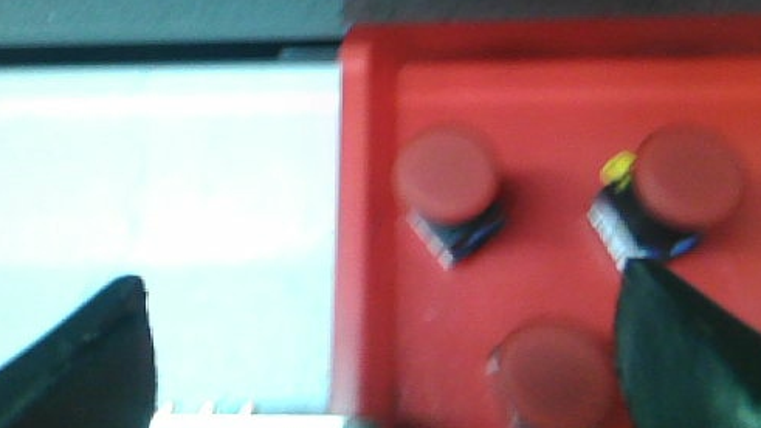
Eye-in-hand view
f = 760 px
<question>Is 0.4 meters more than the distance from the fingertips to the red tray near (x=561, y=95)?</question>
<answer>yep</answer>
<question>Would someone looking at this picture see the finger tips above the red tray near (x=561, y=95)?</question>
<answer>nope</answer>
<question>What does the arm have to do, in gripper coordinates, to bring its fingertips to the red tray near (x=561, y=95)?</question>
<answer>right 0.085 meters; down 0.044 meters; forward 0.239 meters</answer>
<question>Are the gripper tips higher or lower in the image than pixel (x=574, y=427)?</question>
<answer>higher</answer>
